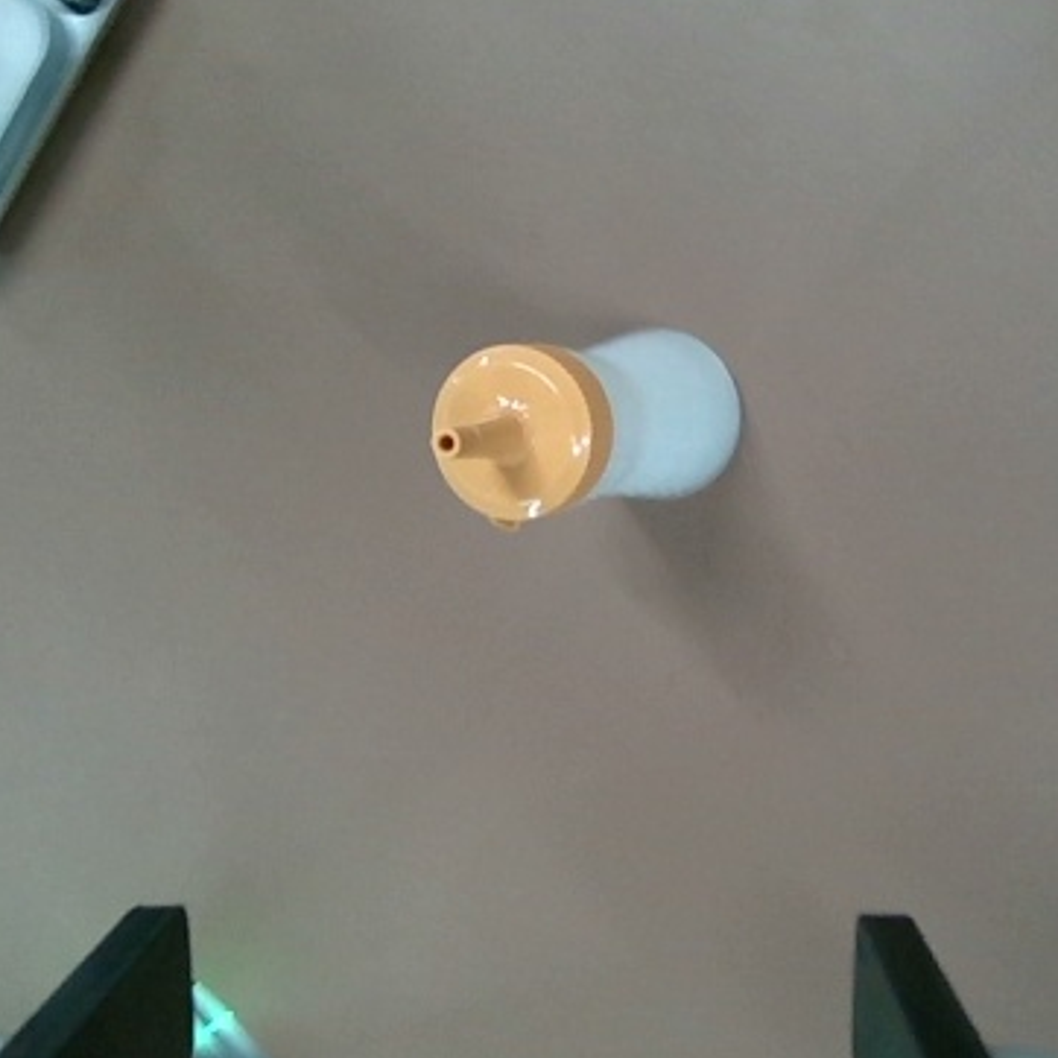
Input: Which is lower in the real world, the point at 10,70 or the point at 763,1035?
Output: The point at 763,1035
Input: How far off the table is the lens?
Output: 465 mm
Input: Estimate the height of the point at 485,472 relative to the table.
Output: 161 mm
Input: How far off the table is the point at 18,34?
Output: 32 mm
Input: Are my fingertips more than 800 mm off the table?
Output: No
